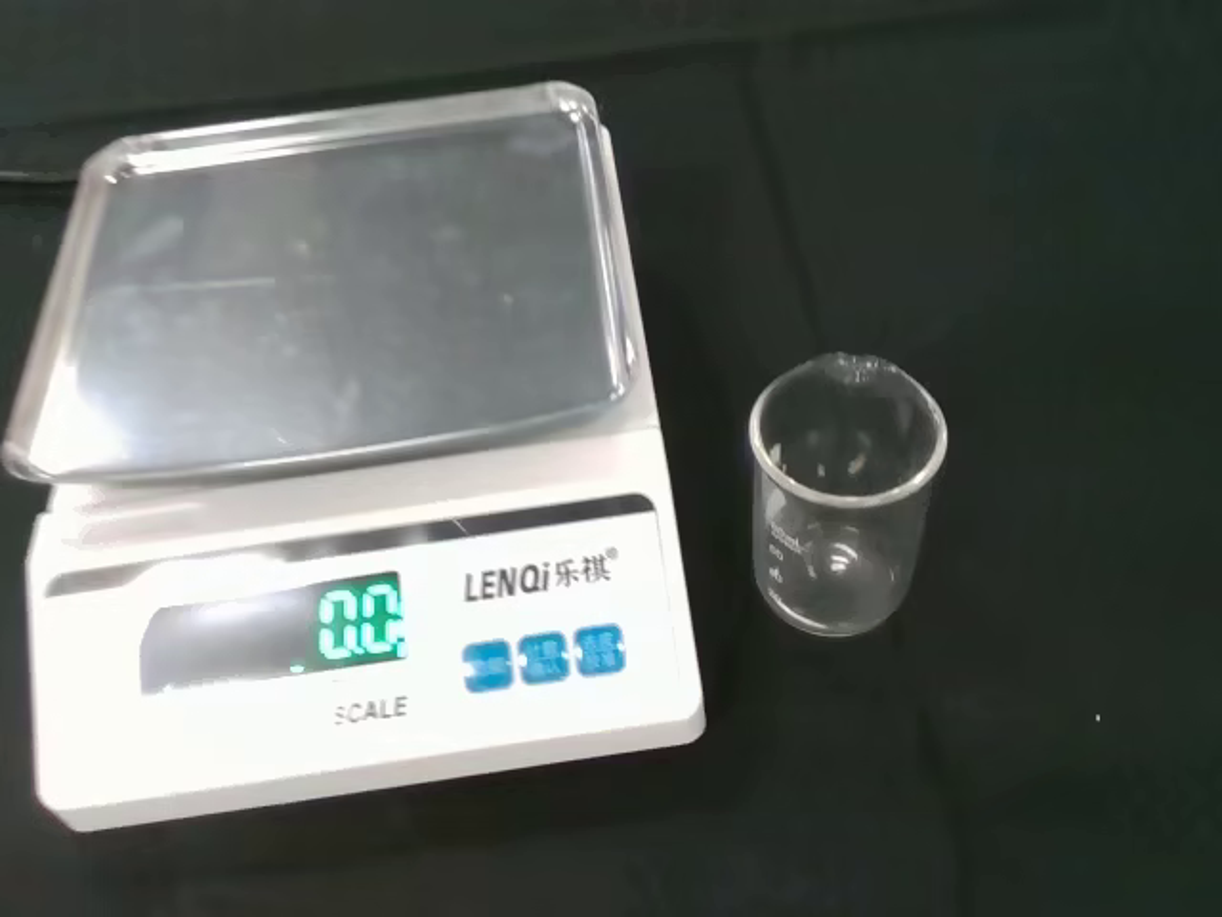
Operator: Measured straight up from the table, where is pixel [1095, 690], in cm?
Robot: 0.0
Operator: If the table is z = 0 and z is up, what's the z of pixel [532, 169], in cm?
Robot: 6.8
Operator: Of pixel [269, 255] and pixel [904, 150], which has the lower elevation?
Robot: pixel [904, 150]
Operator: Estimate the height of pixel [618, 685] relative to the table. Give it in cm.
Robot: 2.9
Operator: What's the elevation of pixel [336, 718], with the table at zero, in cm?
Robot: 2.7
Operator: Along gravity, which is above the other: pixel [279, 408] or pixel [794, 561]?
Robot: pixel [279, 408]
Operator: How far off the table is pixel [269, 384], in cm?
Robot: 6.6
